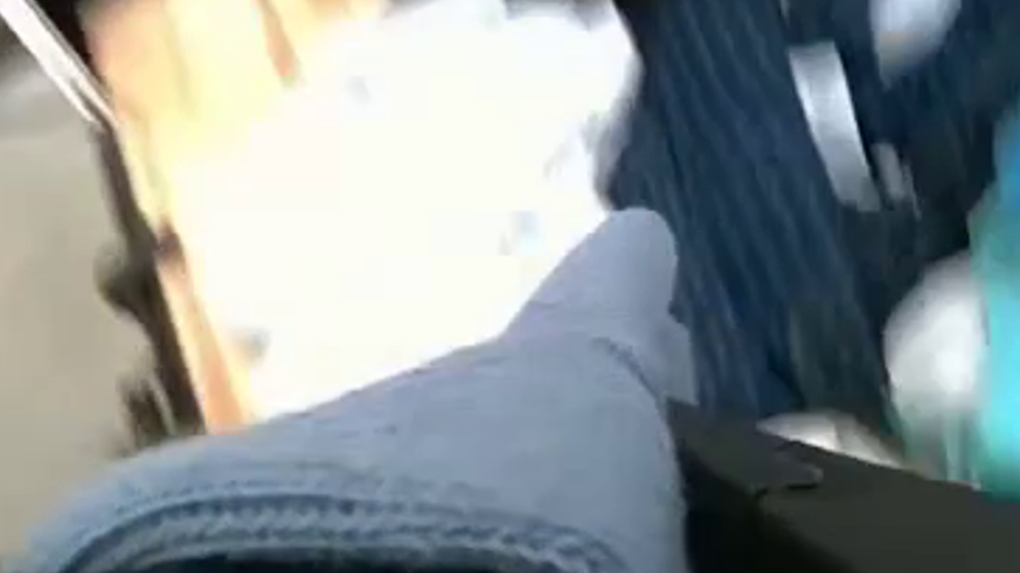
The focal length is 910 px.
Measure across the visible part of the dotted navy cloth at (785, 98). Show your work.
True size ≈ 17.5 cm
Edge pixels: (633, 26), (981, 191)
Size in the image = √((981 - 633)² + (191 - 26)²) = 385 px
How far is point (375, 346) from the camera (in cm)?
42.9
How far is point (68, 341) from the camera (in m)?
1.822
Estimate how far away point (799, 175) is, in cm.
37.0
